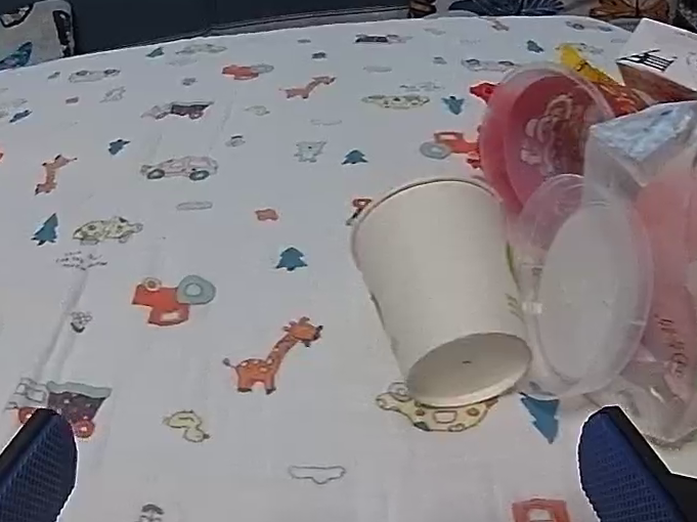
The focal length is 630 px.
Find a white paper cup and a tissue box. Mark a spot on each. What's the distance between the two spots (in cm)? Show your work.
White paper cup: at (428, 250), depth ~ 26.1 cm
Tissue box: at (667, 60), depth ~ 32.6 cm
Offset in the image plane ~ 19.6 cm
Depth offset = 32.6 - 26.1 = 6.5 cm
Total distance = sqrt(offset in the image plane**2 + depth offset**2) = sqrt(19.6**2 + 6.5**2) = 20.6 cm
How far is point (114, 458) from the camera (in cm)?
24.8
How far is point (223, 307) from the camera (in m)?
0.318
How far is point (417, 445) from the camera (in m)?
0.248
